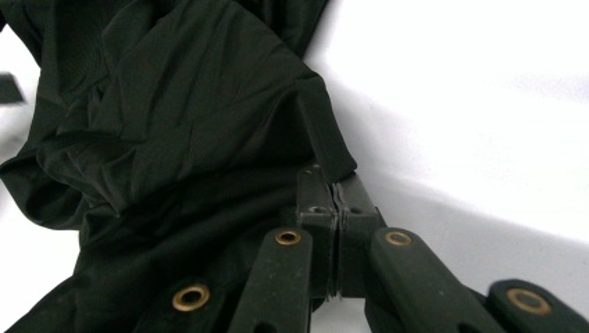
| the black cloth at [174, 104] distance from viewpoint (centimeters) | 17 |
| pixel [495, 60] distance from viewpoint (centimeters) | 11 |
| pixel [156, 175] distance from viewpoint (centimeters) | 15 |
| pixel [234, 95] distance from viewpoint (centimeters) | 16 |
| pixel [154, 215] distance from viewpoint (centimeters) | 15 |
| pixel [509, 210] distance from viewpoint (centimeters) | 9 |
